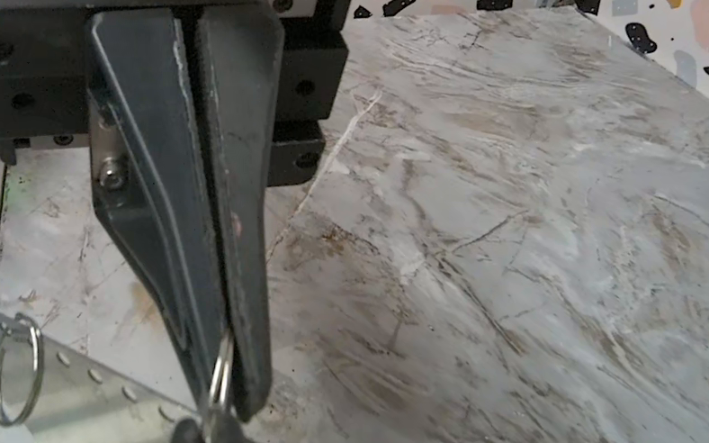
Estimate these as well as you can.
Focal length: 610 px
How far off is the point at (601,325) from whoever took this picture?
470 mm

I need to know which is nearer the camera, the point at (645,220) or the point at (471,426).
the point at (471,426)

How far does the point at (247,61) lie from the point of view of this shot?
133 mm

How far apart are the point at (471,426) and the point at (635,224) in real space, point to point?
248 mm

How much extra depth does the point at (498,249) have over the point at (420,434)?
120 mm

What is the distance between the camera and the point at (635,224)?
556 mm

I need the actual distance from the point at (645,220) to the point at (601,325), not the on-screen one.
134 mm

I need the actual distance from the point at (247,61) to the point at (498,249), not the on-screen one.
392 mm

